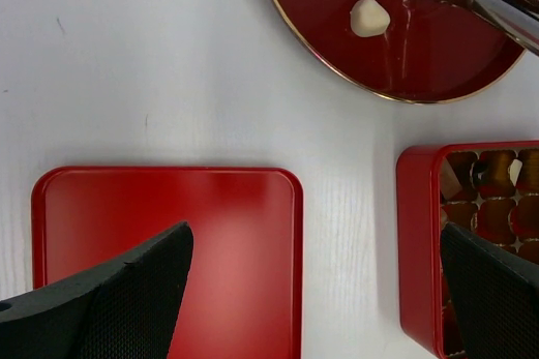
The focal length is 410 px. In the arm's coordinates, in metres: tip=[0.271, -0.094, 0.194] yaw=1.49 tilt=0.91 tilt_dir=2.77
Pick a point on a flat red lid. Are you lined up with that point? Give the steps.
Flat red lid: pixel (236, 283)
Where the gripper would land if it went straight down: (237, 200)
Error right in the picture ≈ -0.001 m
Error up in the picture ≈ -0.065 m
Picture right, in the arm's axes = (cos(yaw), sin(yaw)) = (cos(1.49), sin(1.49)) = (0.081, 0.997)
Picture up, in the arm's axes = (-sin(yaw), cos(yaw)) = (-0.997, 0.081)
Move = error right × picture right + error up × picture up = -0.001 × (0.081, 0.997) + (-0.065) × (-0.997, 0.081) = (0.065, -0.006) m
New position = tip + move = (0.271, -0.094) + (0.065, -0.006) = (0.336, -0.100) m
Length of the move = √(0.065² + (-0.006)²) = 0.065 m
Lined up (within 0.02 m)? 0.065 ≥ 0.02, so no
